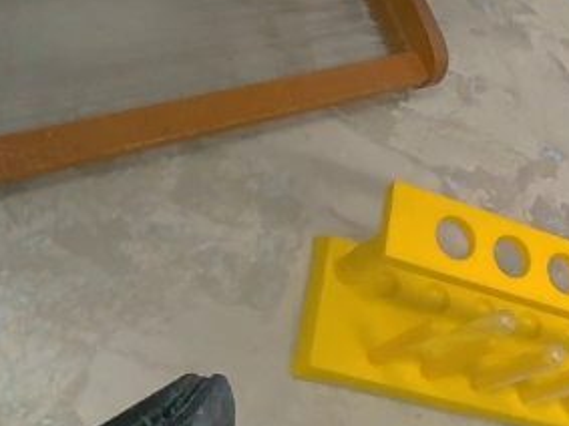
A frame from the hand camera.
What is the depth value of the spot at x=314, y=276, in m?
0.466 meters.

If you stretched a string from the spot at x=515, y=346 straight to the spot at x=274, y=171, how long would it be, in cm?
16.1 centimeters.

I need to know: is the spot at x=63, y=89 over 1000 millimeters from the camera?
No.

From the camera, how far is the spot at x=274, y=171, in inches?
19.1 inches.

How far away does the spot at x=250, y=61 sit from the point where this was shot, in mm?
501 millimeters.

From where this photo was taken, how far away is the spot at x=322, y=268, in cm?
46.0 centimeters.

